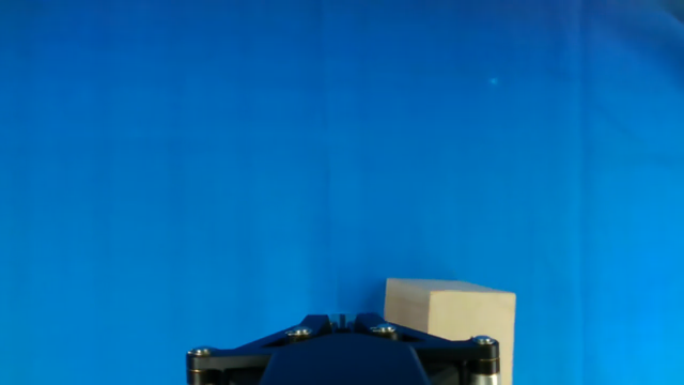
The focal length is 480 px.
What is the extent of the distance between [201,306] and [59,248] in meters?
0.083

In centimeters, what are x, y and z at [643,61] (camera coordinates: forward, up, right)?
(41.9, 12.0, 25.8)

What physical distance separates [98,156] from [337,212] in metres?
0.144

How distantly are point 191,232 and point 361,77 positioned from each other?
0.490ft

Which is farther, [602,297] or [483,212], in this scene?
[602,297]

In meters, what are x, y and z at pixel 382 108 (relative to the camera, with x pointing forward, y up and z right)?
(0.332, 0.062, 0.025)

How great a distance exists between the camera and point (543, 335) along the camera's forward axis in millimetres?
379

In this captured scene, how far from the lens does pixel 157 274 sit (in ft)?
0.920

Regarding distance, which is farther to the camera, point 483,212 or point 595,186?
point 595,186

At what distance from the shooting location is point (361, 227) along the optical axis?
1.068 ft

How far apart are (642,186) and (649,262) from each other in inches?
2.60

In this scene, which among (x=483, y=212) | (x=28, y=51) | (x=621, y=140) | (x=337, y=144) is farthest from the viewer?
(x=621, y=140)

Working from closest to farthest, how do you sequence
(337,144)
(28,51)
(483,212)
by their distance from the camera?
(28,51)
(337,144)
(483,212)

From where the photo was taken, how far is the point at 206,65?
0.291m

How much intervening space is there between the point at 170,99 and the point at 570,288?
0.328 meters

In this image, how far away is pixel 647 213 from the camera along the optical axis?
41.9cm

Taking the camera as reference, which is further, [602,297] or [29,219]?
[602,297]

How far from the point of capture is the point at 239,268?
29.7 cm

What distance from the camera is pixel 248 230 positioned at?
29.9 cm

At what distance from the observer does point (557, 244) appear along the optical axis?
1.262 feet

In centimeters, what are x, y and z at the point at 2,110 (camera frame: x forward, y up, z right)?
(25.4, 4.7, -18.1)

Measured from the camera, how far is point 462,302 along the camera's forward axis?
0.284 meters

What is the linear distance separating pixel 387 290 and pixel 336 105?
0.128 m
